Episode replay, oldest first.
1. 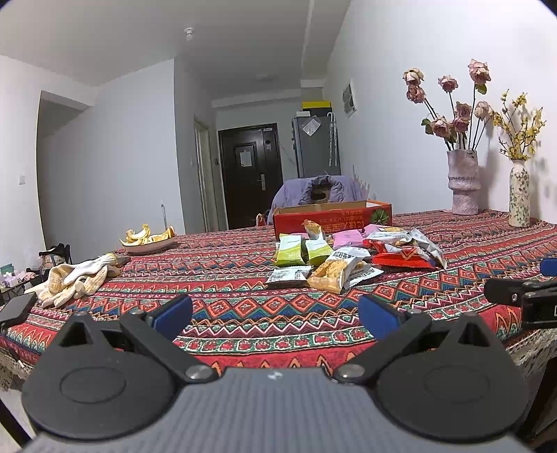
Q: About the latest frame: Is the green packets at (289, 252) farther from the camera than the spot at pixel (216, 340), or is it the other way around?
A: the green packets at (289, 252)
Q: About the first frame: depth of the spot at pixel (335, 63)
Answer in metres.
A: around 2.63 meters
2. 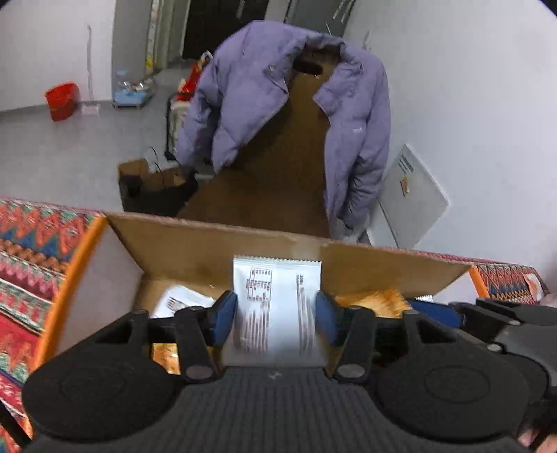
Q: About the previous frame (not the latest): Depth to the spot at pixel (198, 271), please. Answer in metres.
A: around 0.49 meters
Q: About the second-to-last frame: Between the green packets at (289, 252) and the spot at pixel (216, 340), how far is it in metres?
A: around 0.26 meters
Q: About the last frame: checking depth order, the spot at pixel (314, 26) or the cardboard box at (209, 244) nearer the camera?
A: the cardboard box at (209, 244)
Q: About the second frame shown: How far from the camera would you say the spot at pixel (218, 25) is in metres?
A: around 3.00 meters
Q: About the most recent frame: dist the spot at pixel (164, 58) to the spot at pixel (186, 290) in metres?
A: around 3.85 meters
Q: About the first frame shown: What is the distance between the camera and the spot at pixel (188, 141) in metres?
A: around 3.30 meters
